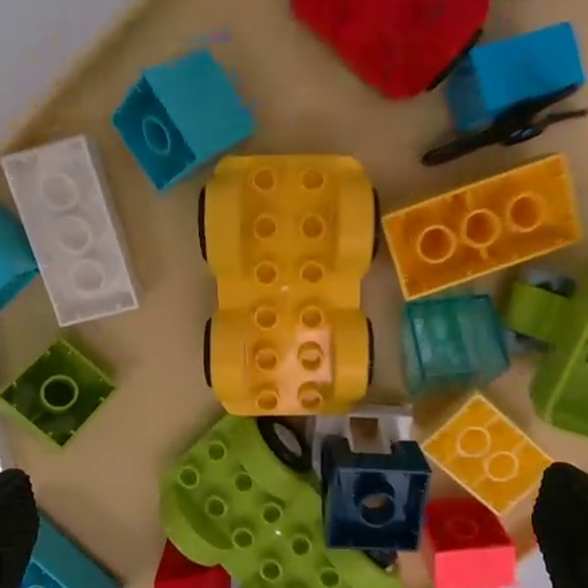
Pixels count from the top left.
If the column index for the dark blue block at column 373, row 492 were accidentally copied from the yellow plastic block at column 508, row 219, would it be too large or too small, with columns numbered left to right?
too large
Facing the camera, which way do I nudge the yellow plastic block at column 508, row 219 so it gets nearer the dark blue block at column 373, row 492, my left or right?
right
